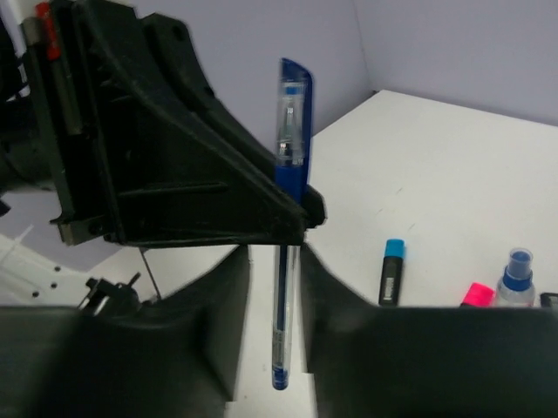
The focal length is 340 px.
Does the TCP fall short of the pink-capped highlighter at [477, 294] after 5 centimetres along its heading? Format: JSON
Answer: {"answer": true}
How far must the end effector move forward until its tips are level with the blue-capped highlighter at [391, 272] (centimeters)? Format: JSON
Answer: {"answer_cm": 14.9}
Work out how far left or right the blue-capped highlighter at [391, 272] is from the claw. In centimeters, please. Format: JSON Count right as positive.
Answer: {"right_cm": 14.7}
